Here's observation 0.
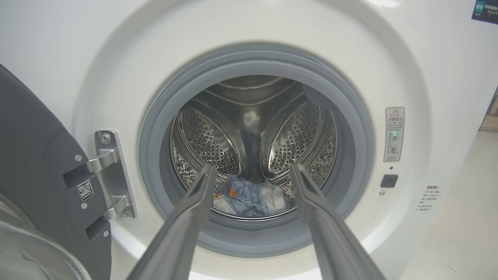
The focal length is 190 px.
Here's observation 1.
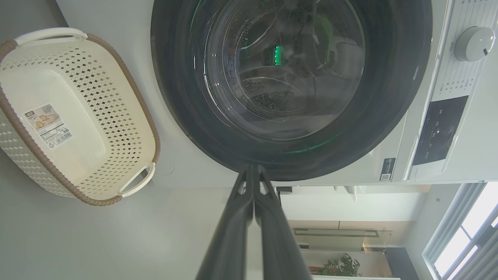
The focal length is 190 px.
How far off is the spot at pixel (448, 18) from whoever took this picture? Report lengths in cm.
29.5
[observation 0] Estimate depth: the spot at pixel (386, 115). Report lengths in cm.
24.0
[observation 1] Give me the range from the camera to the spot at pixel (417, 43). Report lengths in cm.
27.2
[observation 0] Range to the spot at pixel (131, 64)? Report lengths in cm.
20.7
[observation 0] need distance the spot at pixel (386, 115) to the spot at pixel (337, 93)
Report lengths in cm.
7.5
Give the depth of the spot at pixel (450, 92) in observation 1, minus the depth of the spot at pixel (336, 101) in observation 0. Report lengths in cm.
13.1
